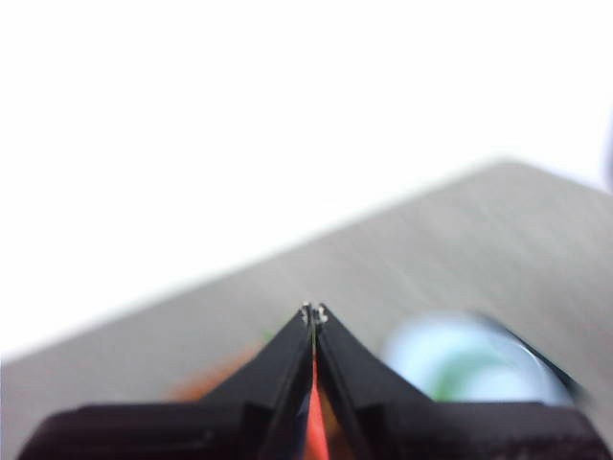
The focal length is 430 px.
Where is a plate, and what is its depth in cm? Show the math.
Location: (460, 359)
Edge pixels: (382, 354), (547, 359)
Apparent span = √((547 − 382)² + (359 − 354)²) = 165 px
True span ≈ 22.2 cm
Depth = focal length × true span / apparent span = 430 × 22.2 / 165 = 57.9 cm
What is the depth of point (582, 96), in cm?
110.2
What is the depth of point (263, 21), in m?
0.678
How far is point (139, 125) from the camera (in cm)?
64.4
